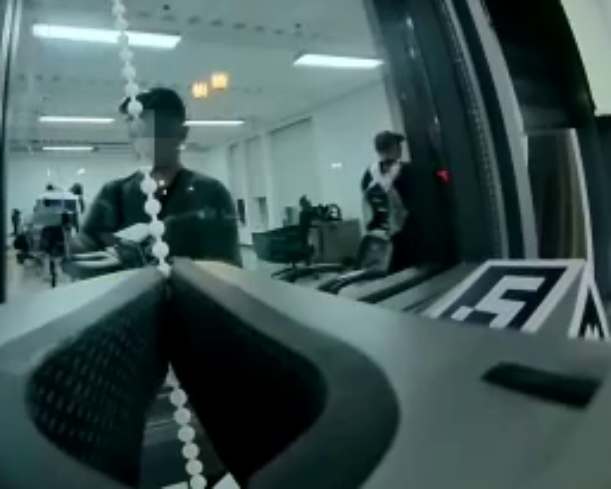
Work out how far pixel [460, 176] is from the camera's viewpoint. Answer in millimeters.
It's roughly 743 mm from the lens.

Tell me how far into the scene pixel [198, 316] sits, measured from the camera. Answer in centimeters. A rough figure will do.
10 cm or so.

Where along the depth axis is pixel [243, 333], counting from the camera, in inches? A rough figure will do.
About 3 in.

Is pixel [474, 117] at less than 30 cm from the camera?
nope

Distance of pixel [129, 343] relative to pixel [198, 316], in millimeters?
roughly 20 mm

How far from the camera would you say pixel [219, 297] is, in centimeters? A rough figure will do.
Maybe 9 cm.

